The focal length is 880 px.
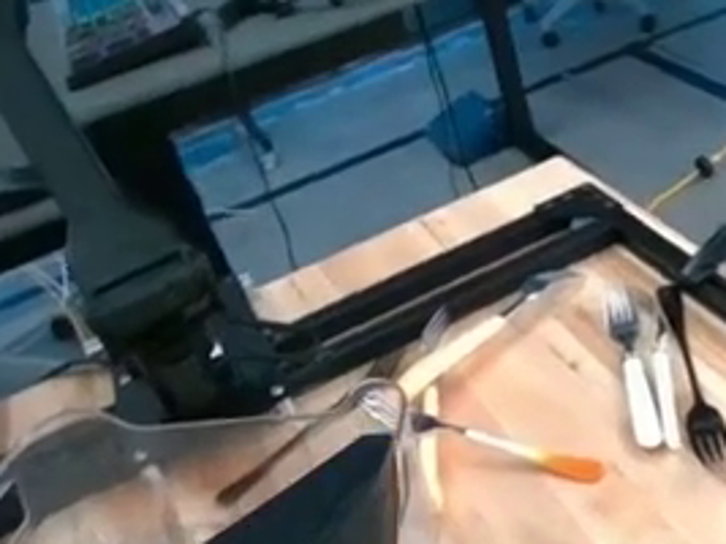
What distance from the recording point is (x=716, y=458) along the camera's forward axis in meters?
0.52

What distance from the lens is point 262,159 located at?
3358mm

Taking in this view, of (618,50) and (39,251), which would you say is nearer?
(39,251)

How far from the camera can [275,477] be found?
641 mm

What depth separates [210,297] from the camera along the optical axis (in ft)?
2.23

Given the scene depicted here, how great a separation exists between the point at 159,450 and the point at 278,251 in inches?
81.69

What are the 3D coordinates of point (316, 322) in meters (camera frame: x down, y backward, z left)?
(0.043, -0.761, 0.035)

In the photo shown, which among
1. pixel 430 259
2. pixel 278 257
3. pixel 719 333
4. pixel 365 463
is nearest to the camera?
pixel 365 463

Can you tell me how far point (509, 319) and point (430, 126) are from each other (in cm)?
255.2

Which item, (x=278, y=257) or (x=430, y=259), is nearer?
(x=430, y=259)

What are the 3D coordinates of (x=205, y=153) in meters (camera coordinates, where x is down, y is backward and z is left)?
(-0.438, -3.516, 0.565)

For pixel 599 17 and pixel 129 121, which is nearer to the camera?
pixel 129 121

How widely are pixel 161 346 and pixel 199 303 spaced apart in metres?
0.04

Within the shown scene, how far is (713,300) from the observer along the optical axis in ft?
2.07

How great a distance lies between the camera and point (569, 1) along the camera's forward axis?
3492 millimetres

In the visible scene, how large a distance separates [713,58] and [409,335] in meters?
2.76

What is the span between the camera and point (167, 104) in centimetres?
101.7

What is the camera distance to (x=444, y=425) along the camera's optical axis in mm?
622

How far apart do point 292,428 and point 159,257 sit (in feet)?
0.52

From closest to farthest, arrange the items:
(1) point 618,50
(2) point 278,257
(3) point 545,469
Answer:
1. (3) point 545,469
2. (2) point 278,257
3. (1) point 618,50

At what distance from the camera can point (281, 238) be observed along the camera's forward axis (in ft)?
9.32

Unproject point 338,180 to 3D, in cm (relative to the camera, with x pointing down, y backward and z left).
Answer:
(-30.3, -306.6, 6.7)

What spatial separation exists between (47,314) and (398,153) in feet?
3.93
